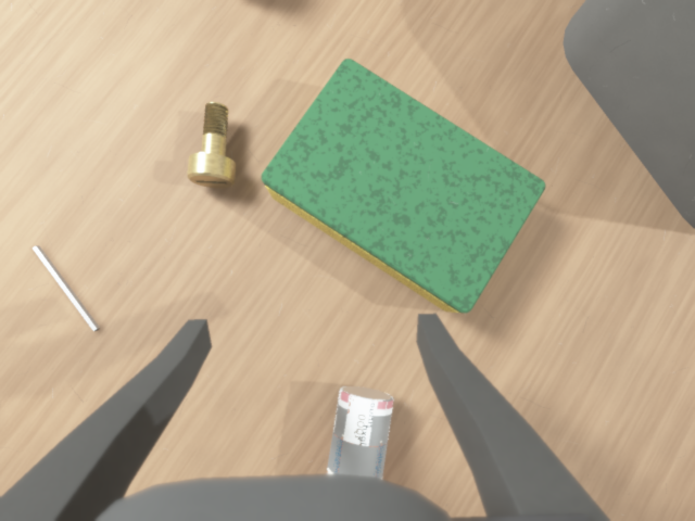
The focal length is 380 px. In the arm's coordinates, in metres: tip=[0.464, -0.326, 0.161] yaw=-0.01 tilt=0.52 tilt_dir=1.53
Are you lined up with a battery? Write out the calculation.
Battery: pixel (361, 432)
Going straight down, the gripper lands at: (321, 321)
Gap right in the image ≈ 0.017 m
Gap up in the image ≈ -0.048 m
Image right, in the arm's axes = (cos(yaw), sin(yaw)) = (cos(-0.01), sin(-0.01)) = (1.000, -0.010)
Image up, in the arm's axes = (-sin(yaw), cos(yaw)) = (0.010, 1.000)
Move = gap right × image right + gap up × image up = 0.017 × (1.000, -0.010) + (-0.048) × (0.010, 1.000) = (0.017, -0.048) m
Goal = tip + move = (0.464, -0.326) + (0.017, -0.048) = (0.481, -0.374) m
Length of the move = √(0.017² + (-0.048)²) = 0.051 m
Lined up (within 0.02 m)? 0.051 ≥ 0.02, so no
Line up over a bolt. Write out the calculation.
Bolt: pixel (213, 151)
Going straight down, the gripper lands at: (321, 321)
Gap right in the image ≈ -0.052 m
Gap up in the image ≈ 0.085 m
Image right, in the arm's axes = (cos(yaw), sin(yaw)) = (cos(-0.01), sin(-0.01)) = (1.000, -0.010)
Image up, in the arm's axes = (-sin(yaw), cos(yaw)) = (0.010, 1.000)
Move = gap right × image right + gap up × image up = -0.052 × (1.000, -0.010) + 0.085 × (0.010, 1.000) = (-0.051, 0.086) m
Goal = tip + move = (0.464, -0.326) + (-0.051, 0.086) = (0.413, -0.240) m
Length of the move = √((-0.051)² + 0.086²) = 0.100 m
Already lined up (within 0.02 m)? 0.100 ≥ 0.02, so no
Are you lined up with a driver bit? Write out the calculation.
Driver bit: pixel (66, 288)
Going straight down, the gripper lands at: (321, 321)
Gap right in the image ≈ -0.129 m
Gap up in the image ≈ 0.020 m
Image right, in the arm's axes = (cos(yaw), sin(yaw)) = (cos(-0.01), sin(-0.01)) = (1.000, -0.010)
Image up, in the arm's axes = (-sin(yaw), cos(yaw)) = (0.010, 1.000)
Move = gap right × image right + gap up × image up = -0.129 × (1.000, -0.010) + 0.020 × (0.010, 1.000) = (-0.129, 0.021) m
Goal = tip + move = (0.464, -0.326) + (-0.129, 0.021) = (0.335, -0.305) m
Length of the move = √((-0.129)² + 0.021²) = 0.131 m
Lined up (within 0.02 m)? 0.131 ≥ 0.02, so no
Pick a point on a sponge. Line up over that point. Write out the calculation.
Sponge: pixel (403, 187)
Going straight down, the gripper lands at: (321, 321)
Gap right in the image ≈ 0.040 m
Gap up in the image ≈ 0.061 m
Image right, in the arm's axes = (cos(yaw), sin(yaw)) = (cos(-0.01), sin(-0.01)) = (1.000, -0.010)
Image up, in the arm's axes = (-sin(yaw), cos(yaw)) = (0.010, 1.000)
Move = gap right × image right + gap up × image up = 0.040 × (1.000, -0.010) + 0.061 × (0.010, 1.000) = (0.041, 0.061) m
Goal = tip + move = (0.464, -0.326) + (0.041, 0.061) = (0.505, -0.265) m
Length of the move = √(0.041² + 0.061²) = 0.073 m
Already lined up (within 0.02 m)? 0.073 ≥ 0.02, so no
